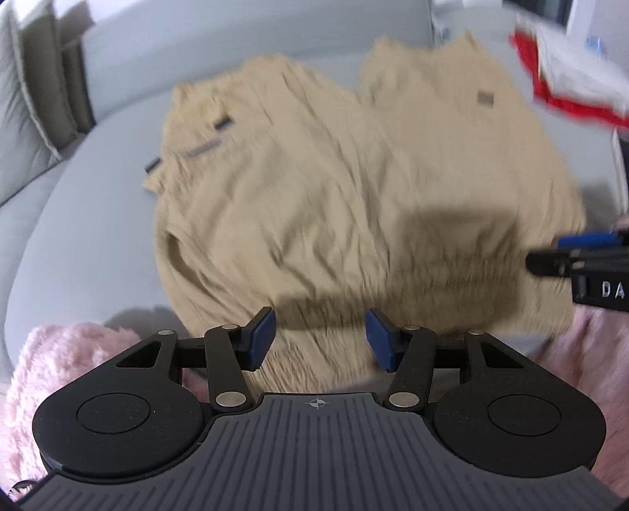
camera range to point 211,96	43.7 cm
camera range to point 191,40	49.0 cm
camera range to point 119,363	6.8 cm
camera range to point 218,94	44.0 cm
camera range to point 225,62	53.5 cm
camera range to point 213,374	7.0 cm
